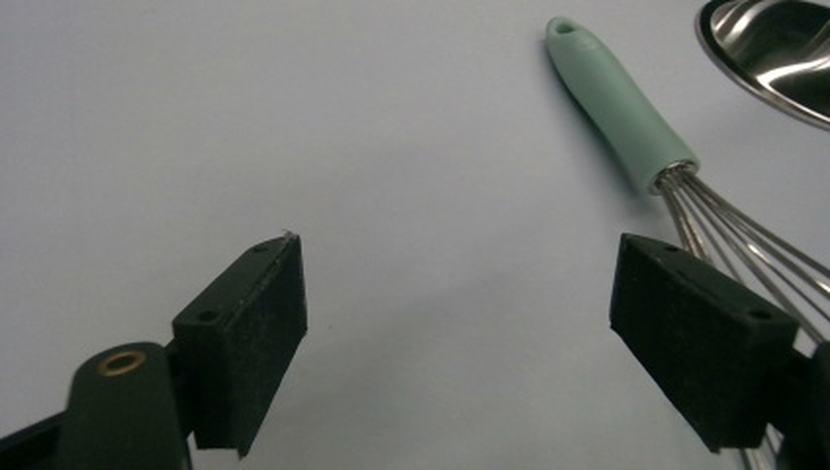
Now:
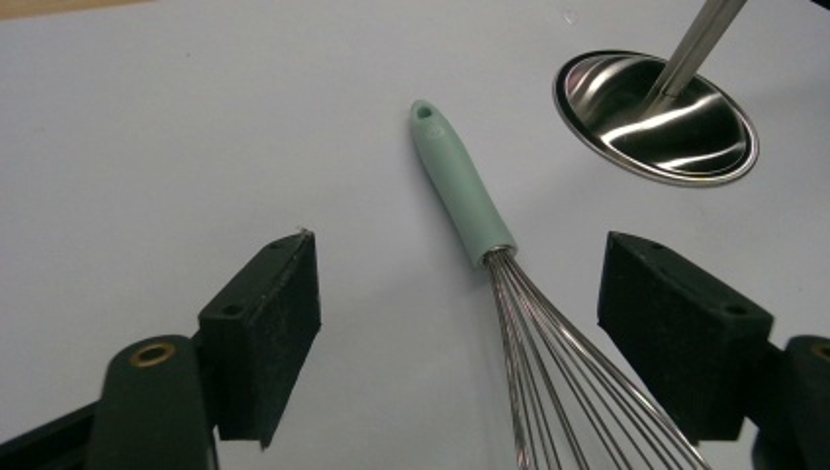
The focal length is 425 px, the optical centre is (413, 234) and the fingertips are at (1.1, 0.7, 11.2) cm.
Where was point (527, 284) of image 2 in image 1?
[716, 201]
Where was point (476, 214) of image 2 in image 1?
[642, 131]
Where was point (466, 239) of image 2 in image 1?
[630, 160]
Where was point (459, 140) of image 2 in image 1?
[611, 55]
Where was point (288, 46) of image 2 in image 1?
out of view
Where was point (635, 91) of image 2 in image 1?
[795, 26]
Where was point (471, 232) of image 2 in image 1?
[637, 150]
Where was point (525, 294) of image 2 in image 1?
[712, 212]
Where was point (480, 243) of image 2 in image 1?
[651, 162]
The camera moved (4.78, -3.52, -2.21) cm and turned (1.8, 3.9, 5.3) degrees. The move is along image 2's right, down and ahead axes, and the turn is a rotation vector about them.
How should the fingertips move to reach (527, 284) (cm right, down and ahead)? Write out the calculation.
Match in image 1: (716, 201)
Lens distortion: small
Without the rotation = (716, 201) rotated by (-1.8, -3.9, -5.3) degrees = (670, 190)
Shift in x = 670 - 527 = 143 px
Pixels from centre = 670 - 413 = 257 px
Depth = (focal length * move right - pixels from centre * move ahead) / shift = (425 * 4.78 - 257 * (-2.21)) / 143 = (2031.5 - (-567.97)) / 143 = 2599.47 / 143 = 18.2 cm
Right of the camera = (x - centre x) * depth / focal length = (527 - 413) * 18.2 / 425 = 4.9 cm
Down from the camera = (y - centre y) * depth / focal length = (284 - 234) * 18.2 / 425 = 2.1 cm
Offset = (right, down, depth) - fingertips = (4.9, 2.1, 18.2) - (1.1, 0.7, 11.2) = (3.8, 1.4, 7.0) cm
Would the fingertips close on that exact spot? no
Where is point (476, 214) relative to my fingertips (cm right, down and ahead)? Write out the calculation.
Match in image 1: (642, 131)
Lens distortion: small
Without the rotation = (642, 131) rotated by (-1.8, -3.9, -5.3) degrees = (595, 130)
Shift in x = 595 - 476 = 119 px
Pixels from centre = 595 - 413 = 182 px
Depth = (focal length * move right - pixels from centre * move ahead) / shift = (425 * 4.78 - 182 * (-2.21)) / 119 = (2031.5 - (-402.22)) / 119 = 2433.72 / 119 = 20.5 cm
Right of the camera = (x - centre x) * depth / focal length = (476 - 413) * 20.5 / 425 = 3.0 cm
Down from the camera = (y - centre y) * depth / focal length = (214 - 234) * 20.5 / 425 = -1.0 cm
Offset = (right, down, depth) - fingertips = (3.0, -1.0, 20.5) - (1.1, 0.7, 11.2) = (1.9, -1.7, 9.3) cm
Would the fingertips close on that exact spot? no
